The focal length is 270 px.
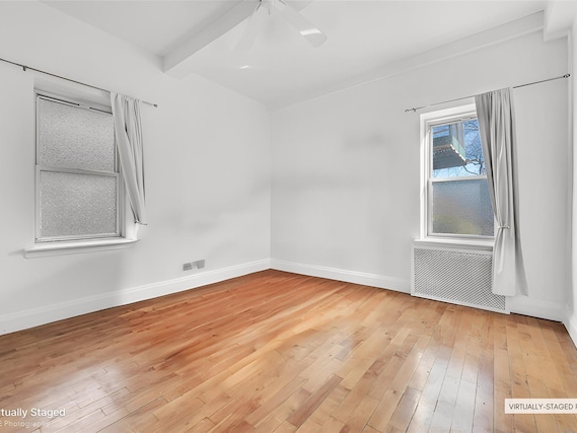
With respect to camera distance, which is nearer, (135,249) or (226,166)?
(135,249)

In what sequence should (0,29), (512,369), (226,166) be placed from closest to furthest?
(512,369)
(0,29)
(226,166)

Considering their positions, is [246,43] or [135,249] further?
[135,249]

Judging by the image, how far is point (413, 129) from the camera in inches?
127

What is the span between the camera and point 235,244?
4.18 m

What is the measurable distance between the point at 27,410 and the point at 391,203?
11.6 feet

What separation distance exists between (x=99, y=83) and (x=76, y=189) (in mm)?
1123

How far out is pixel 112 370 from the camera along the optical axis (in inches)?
69.4

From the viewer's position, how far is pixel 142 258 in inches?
124

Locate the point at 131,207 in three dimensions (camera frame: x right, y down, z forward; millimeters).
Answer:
(-1716, -100, 2987)

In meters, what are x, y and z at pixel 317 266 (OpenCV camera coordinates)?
(0.47, 0.78, 4.17)

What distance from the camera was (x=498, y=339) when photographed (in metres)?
2.08

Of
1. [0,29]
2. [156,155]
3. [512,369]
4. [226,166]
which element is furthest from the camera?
[226,166]

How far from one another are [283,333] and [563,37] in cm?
367

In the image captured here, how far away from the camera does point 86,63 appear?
2.75m

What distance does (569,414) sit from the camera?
132 centimetres

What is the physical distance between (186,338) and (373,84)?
366 cm

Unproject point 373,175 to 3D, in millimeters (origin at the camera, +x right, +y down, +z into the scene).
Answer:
(1155, -546, 3558)

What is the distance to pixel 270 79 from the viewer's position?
381cm

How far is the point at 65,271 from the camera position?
8.59 ft

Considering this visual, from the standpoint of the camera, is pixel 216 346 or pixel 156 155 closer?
pixel 216 346

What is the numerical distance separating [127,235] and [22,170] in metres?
1.05

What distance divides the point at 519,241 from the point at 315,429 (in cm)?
254
